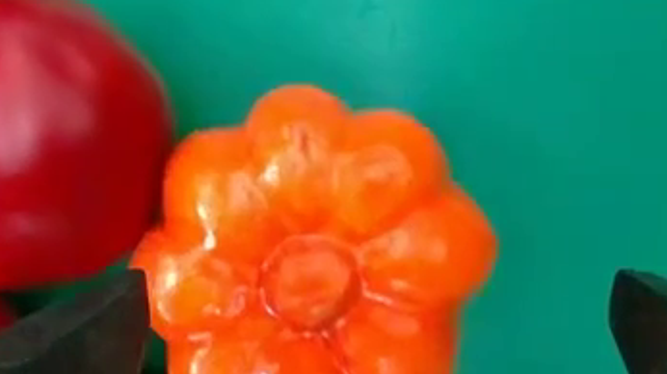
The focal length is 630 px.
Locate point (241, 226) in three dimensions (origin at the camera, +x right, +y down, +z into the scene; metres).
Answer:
(-0.019, 0.008, 0.130)

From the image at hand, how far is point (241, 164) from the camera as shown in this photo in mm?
132

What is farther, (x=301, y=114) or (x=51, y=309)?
(x=301, y=114)

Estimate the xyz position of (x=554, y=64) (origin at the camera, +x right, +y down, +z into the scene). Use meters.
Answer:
(0.062, -0.034, 0.175)

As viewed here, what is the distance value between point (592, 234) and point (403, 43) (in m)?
0.078

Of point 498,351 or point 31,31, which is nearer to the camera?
point 31,31

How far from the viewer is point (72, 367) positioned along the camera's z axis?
0.080 meters

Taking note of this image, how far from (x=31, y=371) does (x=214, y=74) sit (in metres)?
0.114

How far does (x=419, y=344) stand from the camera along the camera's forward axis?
135 millimetres

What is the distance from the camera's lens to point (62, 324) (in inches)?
3.23

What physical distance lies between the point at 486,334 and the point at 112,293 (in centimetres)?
12.3

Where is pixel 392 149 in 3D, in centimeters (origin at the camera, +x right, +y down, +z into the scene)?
(1.2, -0.8, 13.1)

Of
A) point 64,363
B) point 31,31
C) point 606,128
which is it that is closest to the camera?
point 64,363

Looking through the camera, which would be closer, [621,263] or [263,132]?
[263,132]

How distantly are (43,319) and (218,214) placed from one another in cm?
5.0

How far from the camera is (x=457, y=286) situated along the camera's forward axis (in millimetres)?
134

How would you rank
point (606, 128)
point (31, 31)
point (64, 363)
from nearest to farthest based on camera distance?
point (64, 363)
point (31, 31)
point (606, 128)

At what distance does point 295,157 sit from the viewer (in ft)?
0.423

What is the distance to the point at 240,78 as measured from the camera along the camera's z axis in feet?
0.568

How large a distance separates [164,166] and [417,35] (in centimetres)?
7.8

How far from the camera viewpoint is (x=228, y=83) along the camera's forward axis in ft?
0.568

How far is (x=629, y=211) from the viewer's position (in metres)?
0.181

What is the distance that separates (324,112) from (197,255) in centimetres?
4.1
